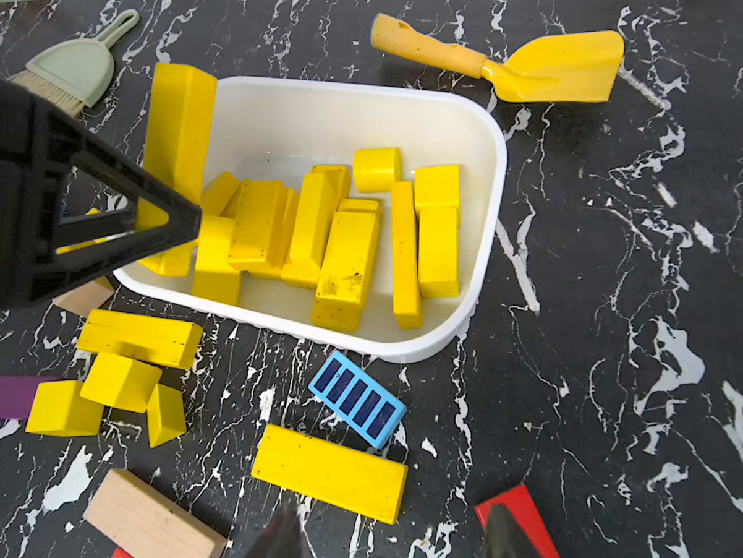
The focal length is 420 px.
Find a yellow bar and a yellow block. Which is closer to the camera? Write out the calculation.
Yellow bar: at (161, 341), depth ≈ 29.4 cm
Yellow block: at (326, 471), depth ≈ 24.3 cm
Compare the depths: 24.3 < 29.4
Closer: yellow block
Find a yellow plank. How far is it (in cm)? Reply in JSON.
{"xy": [182, 86], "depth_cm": 19.2}
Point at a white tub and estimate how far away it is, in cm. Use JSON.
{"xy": [284, 125], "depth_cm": 32.6}
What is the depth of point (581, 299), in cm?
26.9
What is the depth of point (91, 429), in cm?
28.5
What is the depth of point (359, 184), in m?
0.305
